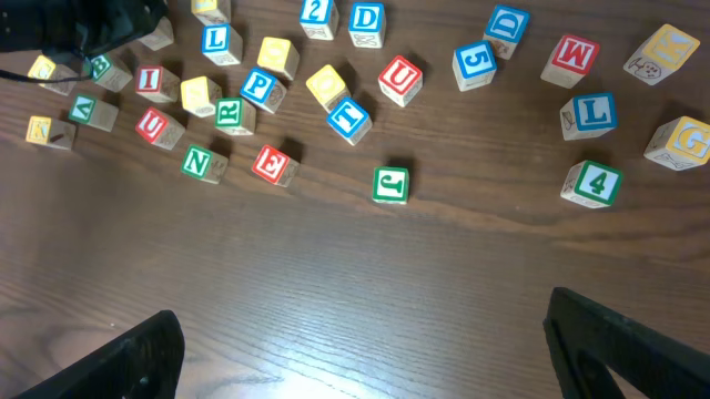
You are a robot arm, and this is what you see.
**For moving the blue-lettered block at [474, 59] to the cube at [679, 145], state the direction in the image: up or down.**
down

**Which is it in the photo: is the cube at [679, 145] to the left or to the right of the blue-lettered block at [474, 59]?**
right

